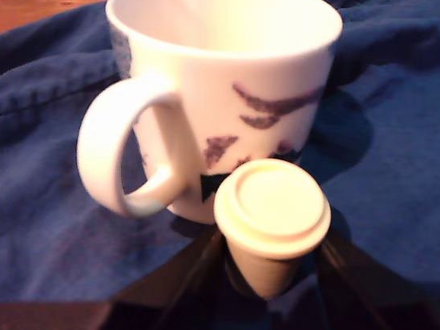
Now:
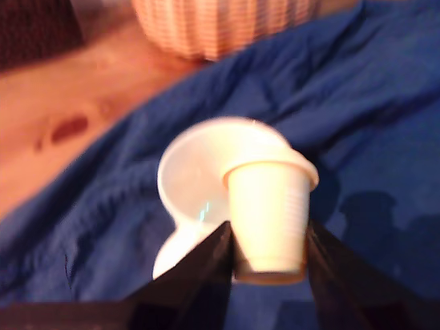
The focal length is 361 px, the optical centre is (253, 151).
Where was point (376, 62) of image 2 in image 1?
[404, 1]
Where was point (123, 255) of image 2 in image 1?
[40, 173]
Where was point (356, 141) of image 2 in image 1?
[390, 74]
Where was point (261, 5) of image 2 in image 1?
out of view
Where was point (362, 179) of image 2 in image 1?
[402, 117]
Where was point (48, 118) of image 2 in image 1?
out of view
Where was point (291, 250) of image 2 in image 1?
moved
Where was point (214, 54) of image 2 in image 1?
out of view
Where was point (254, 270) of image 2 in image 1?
moved
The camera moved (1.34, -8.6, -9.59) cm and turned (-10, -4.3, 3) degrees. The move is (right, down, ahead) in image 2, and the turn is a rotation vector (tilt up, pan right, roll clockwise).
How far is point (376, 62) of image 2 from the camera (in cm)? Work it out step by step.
Same point in image 1: (404, 1)
Lens distortion: small
With the camera's turn undone = (404, 1) rotated by (10, 4.3, -3) degrees = (443, -97)
Parallax in y = -97 - 62 = -159 px
Pixels from centre = -97 - 151 = -248 px
Depth = (focal length × move down - pixels from centre × move ahead) / parallax = (361 × (-8.6) - (-248) × (-9.59)) / (-159) = (-3104.6 - 2378.32) / (-159) = -5482.92 / (-159) = 34.5 cm
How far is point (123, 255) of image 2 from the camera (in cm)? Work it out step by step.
Same point in image 1: (40, 173)
Lens distortion: small
With the camera's turn undone = (40, 173) rotated by (10, 4.3, -3) degrees = (74, 120)
Parallax in y = 120 - 255 = -135 px
Pixels from centre = 120 - 151 = -31 px
Depth = (focal length × move down - pixels from centre × move ahead) / parallax = (361 × (-8.6) - (-31) × (-9.59)) / (-135) = (-3104.6 - 297.29) / (-135) = -3401.89 / (-135) = 25.2 cm
